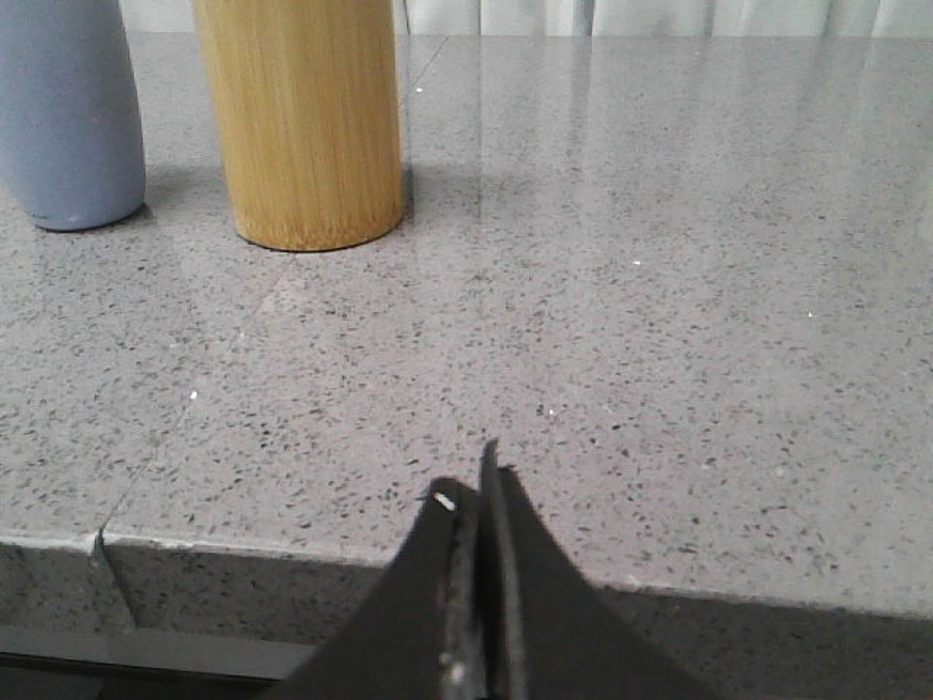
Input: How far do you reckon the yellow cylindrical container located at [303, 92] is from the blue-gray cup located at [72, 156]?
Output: Approx. 115 millimeters.
